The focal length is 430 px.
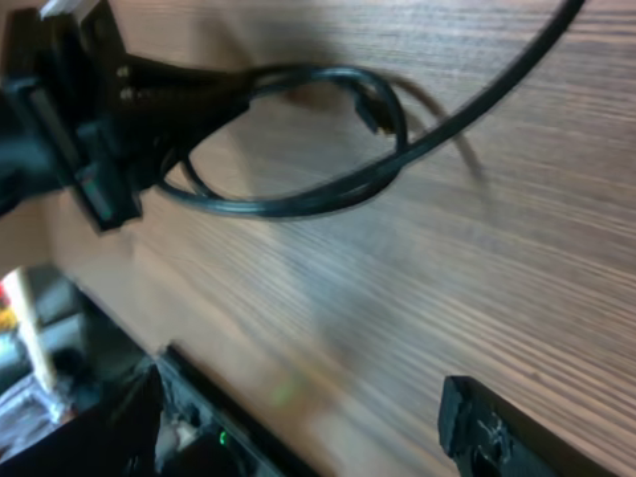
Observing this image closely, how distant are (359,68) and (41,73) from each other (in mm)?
144

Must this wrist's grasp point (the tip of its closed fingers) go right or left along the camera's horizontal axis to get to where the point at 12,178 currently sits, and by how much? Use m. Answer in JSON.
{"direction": "left", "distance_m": 0.140}

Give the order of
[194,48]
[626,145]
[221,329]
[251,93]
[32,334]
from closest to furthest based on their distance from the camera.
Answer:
[626,145]
[251,93]
[194,48]
[221,329]
[32,334]

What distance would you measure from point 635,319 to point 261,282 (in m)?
0.240

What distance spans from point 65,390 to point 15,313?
55.1 cm

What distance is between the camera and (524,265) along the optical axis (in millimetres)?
197

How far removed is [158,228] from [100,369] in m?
2.160

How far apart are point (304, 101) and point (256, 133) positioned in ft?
0.166

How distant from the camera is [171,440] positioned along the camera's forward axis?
45.9 cm

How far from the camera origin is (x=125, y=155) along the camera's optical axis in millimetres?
204

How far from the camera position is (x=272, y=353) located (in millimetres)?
364

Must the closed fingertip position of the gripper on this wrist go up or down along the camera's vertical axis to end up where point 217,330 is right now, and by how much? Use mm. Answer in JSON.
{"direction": "down", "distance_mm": 55}

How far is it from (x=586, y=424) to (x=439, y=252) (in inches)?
4.07

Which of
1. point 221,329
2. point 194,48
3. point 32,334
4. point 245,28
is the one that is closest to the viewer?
point 245,28

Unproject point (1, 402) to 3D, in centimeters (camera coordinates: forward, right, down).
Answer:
(198.3, -150.0, 77.7)

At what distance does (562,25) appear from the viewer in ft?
0.514

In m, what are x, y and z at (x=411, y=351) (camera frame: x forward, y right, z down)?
(0.259, 0.056, 0.068)

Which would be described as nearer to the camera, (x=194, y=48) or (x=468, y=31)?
(x=468, y=31)

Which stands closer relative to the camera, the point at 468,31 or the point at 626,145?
the point at 626,145

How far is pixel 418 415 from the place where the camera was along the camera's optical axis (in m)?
0.272

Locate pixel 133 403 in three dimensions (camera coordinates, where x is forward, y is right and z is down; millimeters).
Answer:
(79, -34, 31)

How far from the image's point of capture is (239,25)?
26.7 cm

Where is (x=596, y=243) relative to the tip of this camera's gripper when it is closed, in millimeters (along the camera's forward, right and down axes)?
(79, 114, -33)

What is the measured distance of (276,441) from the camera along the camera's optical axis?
15.87 inches

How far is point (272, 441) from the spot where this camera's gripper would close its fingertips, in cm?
34.8

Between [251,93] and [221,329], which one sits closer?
[251,93]

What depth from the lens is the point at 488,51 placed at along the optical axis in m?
0.178
